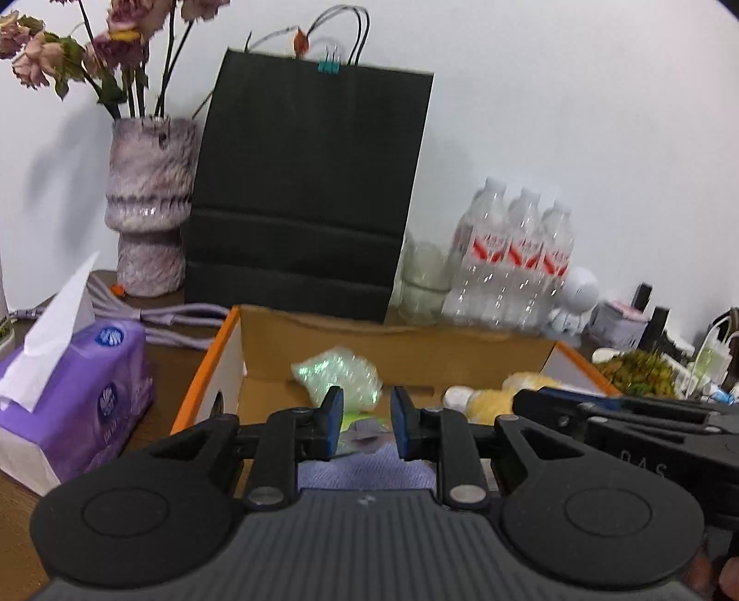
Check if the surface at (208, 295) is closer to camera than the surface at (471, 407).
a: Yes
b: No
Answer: b
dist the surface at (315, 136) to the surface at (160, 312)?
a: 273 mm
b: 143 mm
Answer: a
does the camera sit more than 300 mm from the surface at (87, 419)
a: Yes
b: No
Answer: b
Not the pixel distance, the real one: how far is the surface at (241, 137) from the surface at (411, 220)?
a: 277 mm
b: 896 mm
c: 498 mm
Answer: a
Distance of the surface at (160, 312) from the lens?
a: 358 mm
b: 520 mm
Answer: a
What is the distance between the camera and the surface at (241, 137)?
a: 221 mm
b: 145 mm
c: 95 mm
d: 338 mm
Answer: d
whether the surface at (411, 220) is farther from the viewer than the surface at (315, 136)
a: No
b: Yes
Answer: b
